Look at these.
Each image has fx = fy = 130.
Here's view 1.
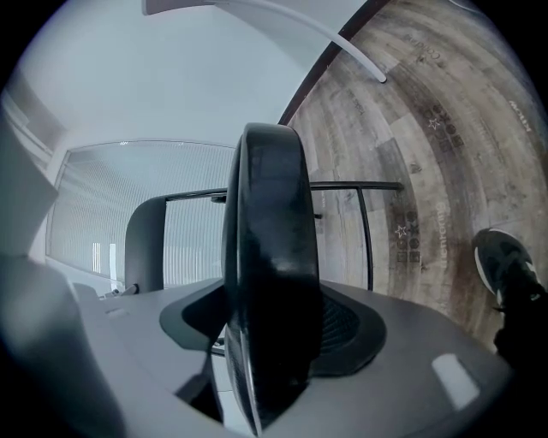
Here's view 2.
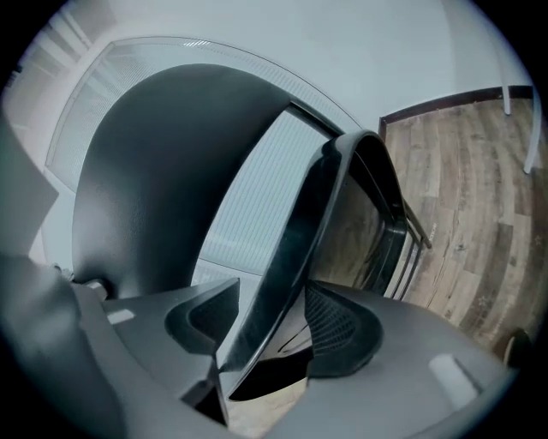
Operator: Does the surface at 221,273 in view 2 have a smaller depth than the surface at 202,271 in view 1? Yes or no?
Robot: yes
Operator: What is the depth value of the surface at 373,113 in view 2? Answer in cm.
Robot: 65.9
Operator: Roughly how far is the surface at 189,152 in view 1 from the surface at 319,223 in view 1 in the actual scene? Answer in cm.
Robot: 103.6
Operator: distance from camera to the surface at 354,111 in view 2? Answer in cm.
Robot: 60.6
